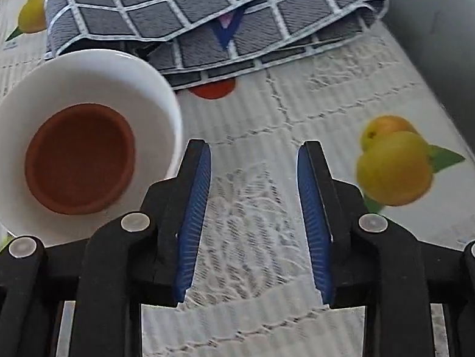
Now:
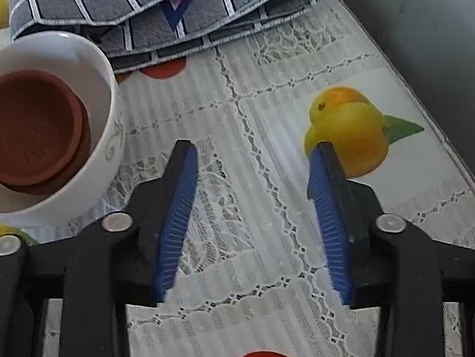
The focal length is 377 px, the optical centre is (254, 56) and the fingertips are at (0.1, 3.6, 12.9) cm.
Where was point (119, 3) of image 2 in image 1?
[167, 18]
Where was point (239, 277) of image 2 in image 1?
[295, 301]
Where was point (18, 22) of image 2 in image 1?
[62, 34]
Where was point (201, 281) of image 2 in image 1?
[259, 305]
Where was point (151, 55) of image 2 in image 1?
[201, 74]
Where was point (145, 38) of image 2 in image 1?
[196, 57]
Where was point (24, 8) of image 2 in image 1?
[67, 19]
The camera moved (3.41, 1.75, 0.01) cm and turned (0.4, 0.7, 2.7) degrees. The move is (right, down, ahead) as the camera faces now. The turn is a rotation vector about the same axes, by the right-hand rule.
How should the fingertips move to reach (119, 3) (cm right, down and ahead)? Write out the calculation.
Same point in image 1: (167, 18)
Lens distortion: too large to triangulate
Estimated depth ≈ 27.2 cm
Right of the camera ≈ -10.3 cm
Down from the camera ≈ -4.0 cm
From the fingertips = (right, down, depth) - fingertips = (-10.3, -4.0, 27.2) - (0.1, 3.6, 12.9) = (-10.4, -7.6, 14.3) cm
Would closing now pinch that exact spot? no
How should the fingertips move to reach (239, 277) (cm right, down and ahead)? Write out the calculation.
Same point in image 1: (295, 301)
Lens distortion: too large to triangulate
Estimated depth ≈ 17.0 cm
Right of the camera ≈ -0.8 cm
Down from the camera ≈ 11.3 cm
From the fingertips = (right, down, depth) - fingertips = (-0.8, 11.3, 17.0) - (0.1, 3.6, 12.9) = (-0.9, 7.7, 4.1) cm
Would closing now pinch that exact spot? no
